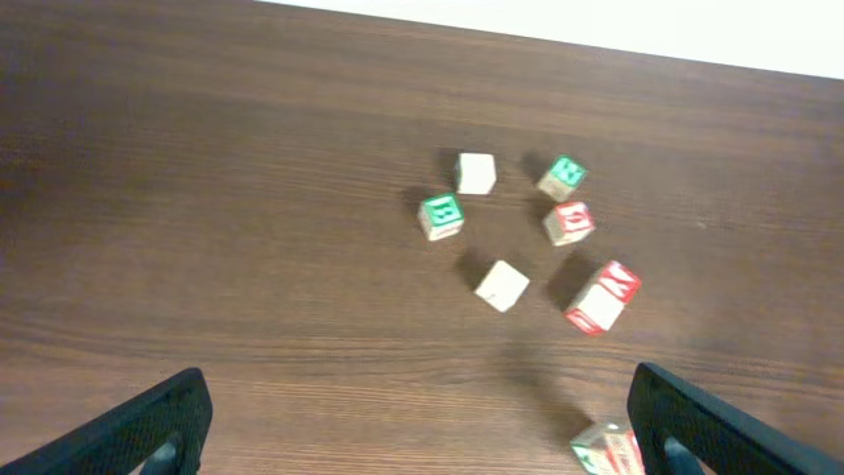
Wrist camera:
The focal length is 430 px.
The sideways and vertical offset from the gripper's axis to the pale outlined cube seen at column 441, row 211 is 15 mm right and 80 mm down.
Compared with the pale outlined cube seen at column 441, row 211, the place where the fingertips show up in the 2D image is lower.
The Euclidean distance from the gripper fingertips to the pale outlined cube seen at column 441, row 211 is 307 mm.
